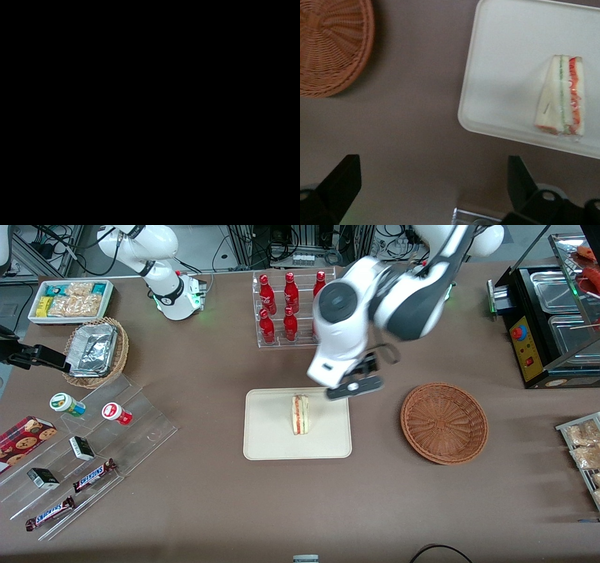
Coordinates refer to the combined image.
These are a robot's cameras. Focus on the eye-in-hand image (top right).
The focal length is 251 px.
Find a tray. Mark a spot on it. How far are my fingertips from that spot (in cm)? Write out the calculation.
Where the fingertips would meet: pixel (436, 158), depth ≈ 16.3 cm
Tray: pixel (517, 43), depth ≈ 45.2 cm
Forward = object depth - fingertip depth = 45.2 - 16.3 = 28.9 cm
Right of the fingertips ≈ 12.6 cm
Down from the fingertips ≈ -11.6 cm
Straight-line distance = sqrt(forward^2 + right^2 + down^2) = sqrt(28.9^2 + 12.6^2 + (-11.6)^2) = 33.6 cm
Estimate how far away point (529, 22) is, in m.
0.442
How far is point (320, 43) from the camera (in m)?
0.505
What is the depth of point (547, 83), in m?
0.456
